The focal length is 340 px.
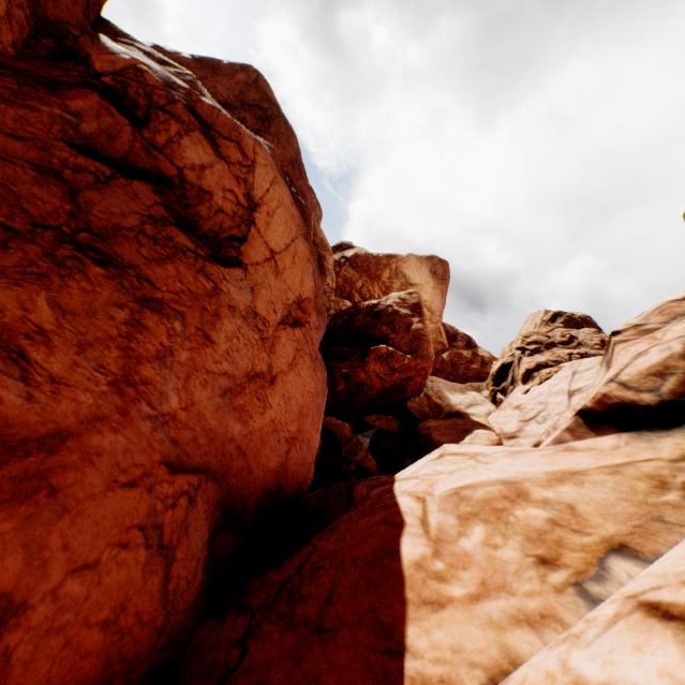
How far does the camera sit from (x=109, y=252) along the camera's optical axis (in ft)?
21.0

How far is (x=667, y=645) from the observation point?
272cm

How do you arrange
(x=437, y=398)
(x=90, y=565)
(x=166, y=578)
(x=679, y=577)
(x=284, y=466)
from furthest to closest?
(x=437, y=398)
(x=284, y=466)
(x=166, y=578)
(x=90, y=565)
(x=679, y=577)

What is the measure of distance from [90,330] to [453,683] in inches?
276

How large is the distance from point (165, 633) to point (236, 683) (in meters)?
1.35

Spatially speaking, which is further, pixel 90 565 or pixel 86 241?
pixel 86 241

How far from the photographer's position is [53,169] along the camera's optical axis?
707 cm

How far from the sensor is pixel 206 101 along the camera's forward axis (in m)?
11.5

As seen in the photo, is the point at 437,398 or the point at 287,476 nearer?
the point at 287,476

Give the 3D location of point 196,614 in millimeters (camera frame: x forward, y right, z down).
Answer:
(6588, -2795, 5223)

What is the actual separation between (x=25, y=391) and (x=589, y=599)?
302 inches

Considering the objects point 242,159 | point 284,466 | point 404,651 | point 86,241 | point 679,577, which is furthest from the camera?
point 242,159

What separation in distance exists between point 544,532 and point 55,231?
976cm

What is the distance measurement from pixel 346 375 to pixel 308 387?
15116 millimetres

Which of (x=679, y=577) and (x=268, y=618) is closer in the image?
(x=679, y=577)

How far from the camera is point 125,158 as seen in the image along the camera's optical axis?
8.76m

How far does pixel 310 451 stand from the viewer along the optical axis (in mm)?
12850

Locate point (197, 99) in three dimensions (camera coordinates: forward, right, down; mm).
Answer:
(11183, -4722, -7950)

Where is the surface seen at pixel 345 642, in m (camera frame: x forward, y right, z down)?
(5.07, 0.05, 4.42)

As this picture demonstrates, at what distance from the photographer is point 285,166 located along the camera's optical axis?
28515mm

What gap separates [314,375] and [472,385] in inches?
1035

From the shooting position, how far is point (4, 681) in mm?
3303

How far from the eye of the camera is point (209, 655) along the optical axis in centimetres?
593
